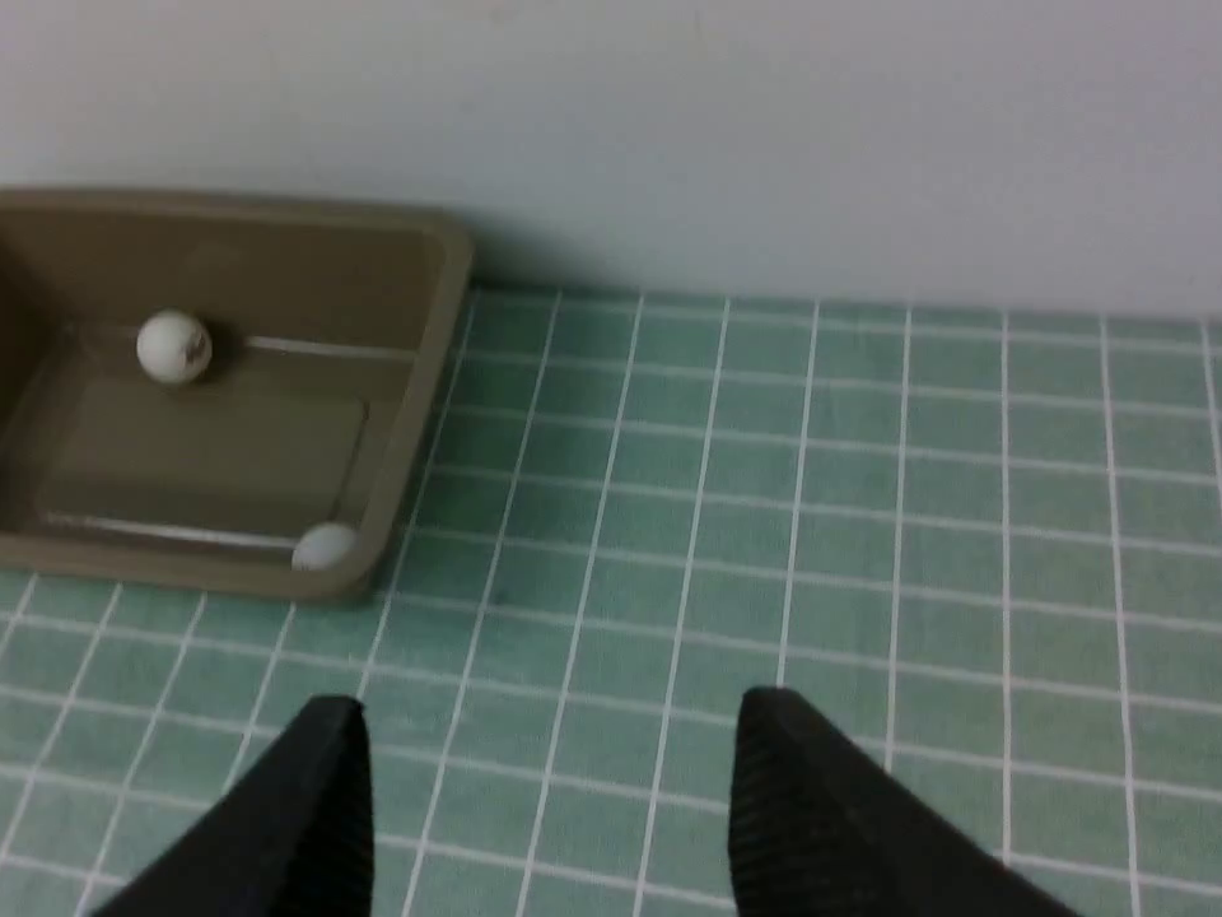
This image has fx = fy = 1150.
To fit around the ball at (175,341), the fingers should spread 4.1 cm.
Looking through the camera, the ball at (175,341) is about 64.4 cm away.
